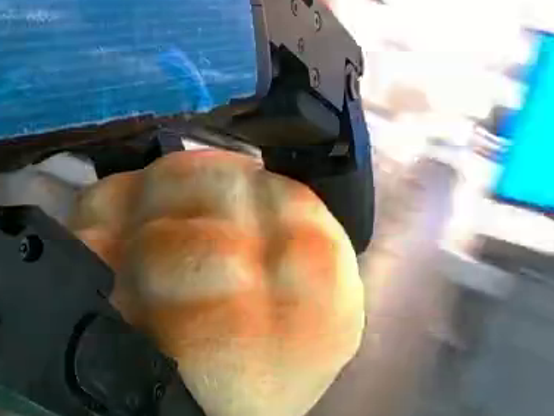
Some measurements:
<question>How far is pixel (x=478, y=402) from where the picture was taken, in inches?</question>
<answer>38.7 in from the camera.</answer>
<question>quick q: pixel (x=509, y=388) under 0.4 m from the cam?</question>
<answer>No</answer>
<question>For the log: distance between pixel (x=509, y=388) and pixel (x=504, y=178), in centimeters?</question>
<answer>Best guess: 41.0 cm.</answer>
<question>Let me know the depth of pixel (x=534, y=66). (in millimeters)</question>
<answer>Its depth is about 1109 mm.</answer>
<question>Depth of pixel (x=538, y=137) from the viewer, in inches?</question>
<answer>It's 44.4 in away.</answer>
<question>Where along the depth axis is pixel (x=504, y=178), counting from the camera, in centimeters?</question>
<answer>Its depth is about 115.2 cm.</answer>
